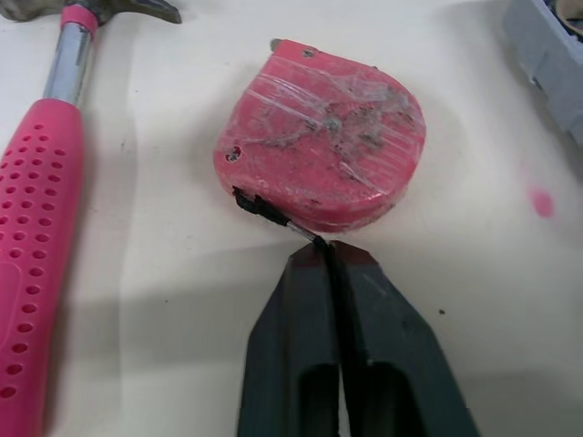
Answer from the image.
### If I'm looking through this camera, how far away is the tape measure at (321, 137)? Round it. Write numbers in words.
Ten centimetres.

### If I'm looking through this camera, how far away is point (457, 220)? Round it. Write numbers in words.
Ten centimetres.

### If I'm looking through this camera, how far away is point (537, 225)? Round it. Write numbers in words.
Ten centimetres.

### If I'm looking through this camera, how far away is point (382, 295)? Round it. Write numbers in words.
Seven centimetres.

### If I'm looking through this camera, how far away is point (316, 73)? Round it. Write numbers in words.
Eleven centimetres.

